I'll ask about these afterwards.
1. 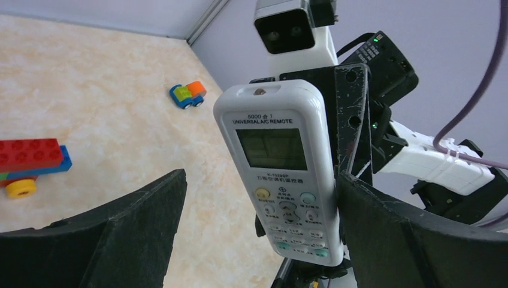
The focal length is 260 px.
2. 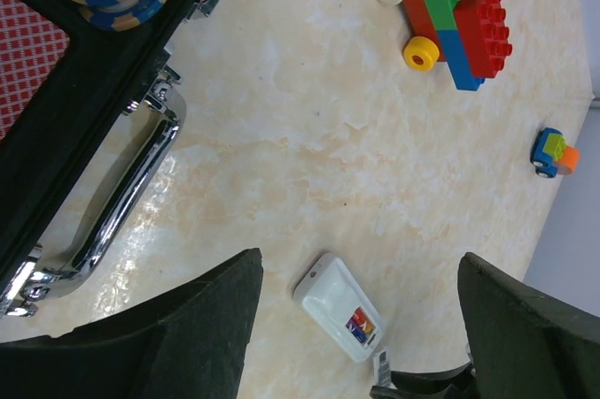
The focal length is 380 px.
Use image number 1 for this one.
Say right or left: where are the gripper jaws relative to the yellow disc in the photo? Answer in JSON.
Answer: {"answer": "right"}
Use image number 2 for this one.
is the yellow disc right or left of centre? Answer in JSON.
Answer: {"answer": "right"}
